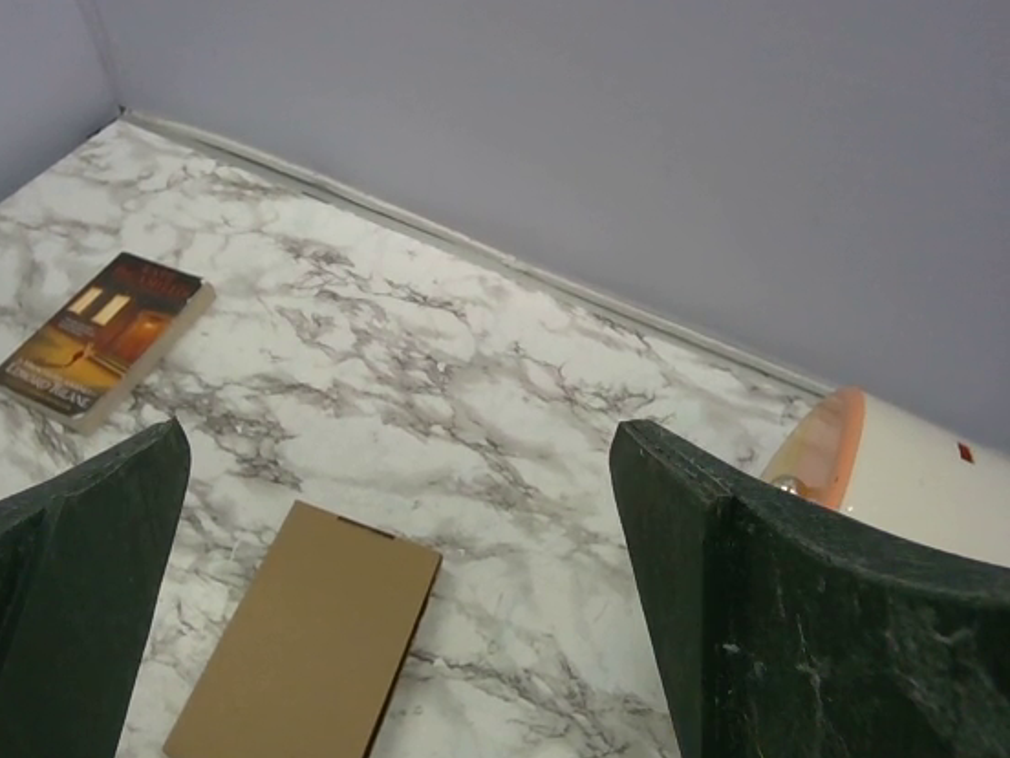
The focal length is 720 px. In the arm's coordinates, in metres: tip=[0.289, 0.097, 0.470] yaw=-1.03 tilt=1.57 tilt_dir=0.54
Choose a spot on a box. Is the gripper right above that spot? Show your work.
Box: pixel (288, 702)
Where the gripper would land: below the image
Error right in the image: about -0.089 m
Error up in the image: about 0.049 m
Image right, in the arm's axes = (cos(yaw), sin(yaw)) = (cos(-1.03), sin(-1.03)) = (0.515, -0.857)
Image up, in the arm's axes = (-sin(yaw), cos(yaw)) = (0.857, 0.515)
Move = error right * image right + error up * image up = -0.089 * (0.515, -0.857) + 0.049 * (0.857, 0.515) = (-0.004, 0.102) m
Goal = tip + move = (0.289, 0.097) + (-0.004, 0.102) = (0.285, 0.199) m
Distance to move = sqrt((-0.004)^2 + 0.102^2) = 0.102 m
Lined up (within 0.02 m)? 0.102 >= 0.02, so no
